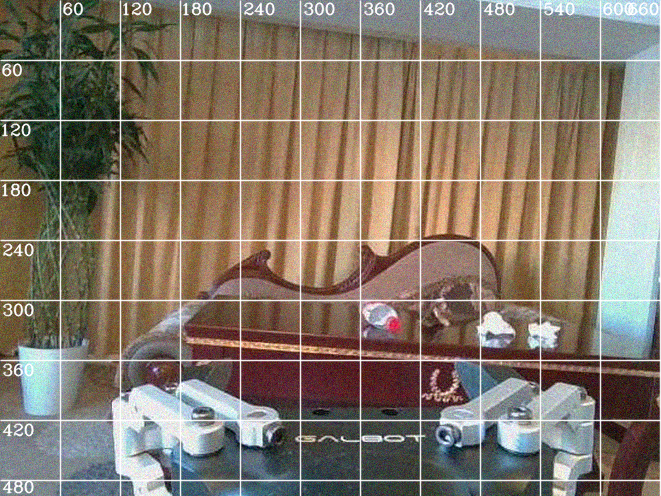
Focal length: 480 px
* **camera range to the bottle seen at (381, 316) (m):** 1.16
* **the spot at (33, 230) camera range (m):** 2.98
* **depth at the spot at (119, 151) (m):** 3.03
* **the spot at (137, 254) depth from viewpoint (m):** 3.07
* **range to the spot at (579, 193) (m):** 3.43
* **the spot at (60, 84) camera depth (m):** 2.25
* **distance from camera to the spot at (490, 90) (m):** 3.33
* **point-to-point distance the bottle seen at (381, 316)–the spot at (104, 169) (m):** 1.79
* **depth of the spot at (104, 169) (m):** 2.32
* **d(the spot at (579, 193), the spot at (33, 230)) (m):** 3.74
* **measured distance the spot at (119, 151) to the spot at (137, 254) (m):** 0.68
